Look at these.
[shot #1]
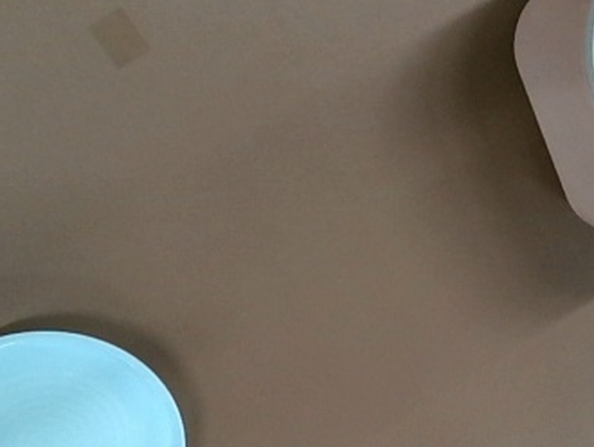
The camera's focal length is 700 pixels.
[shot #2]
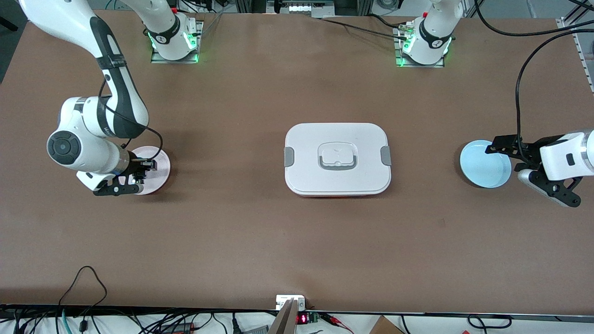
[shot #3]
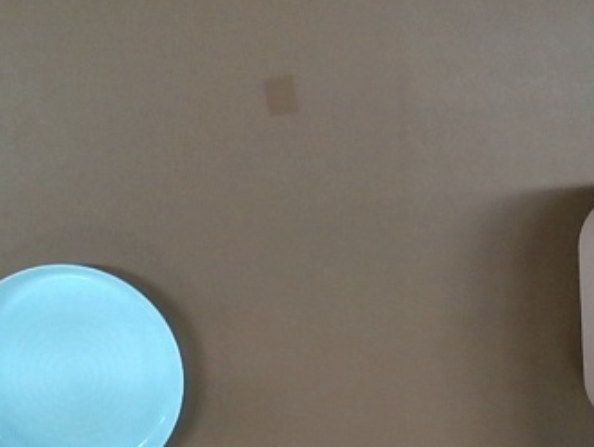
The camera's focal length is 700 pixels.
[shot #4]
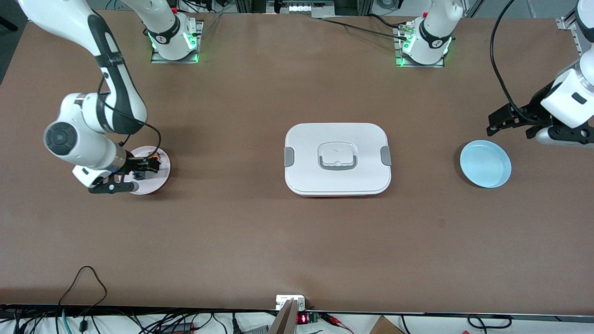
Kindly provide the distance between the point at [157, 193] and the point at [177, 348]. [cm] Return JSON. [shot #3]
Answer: {"estimate_cm": 12.4}
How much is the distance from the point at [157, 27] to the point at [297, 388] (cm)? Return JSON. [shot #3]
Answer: {"estimate_cm": 30.8}
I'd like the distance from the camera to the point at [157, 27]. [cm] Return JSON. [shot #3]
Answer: {"estimate_cm": 55.7}
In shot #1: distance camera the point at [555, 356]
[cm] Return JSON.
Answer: {"estimate_cm": 56.7}
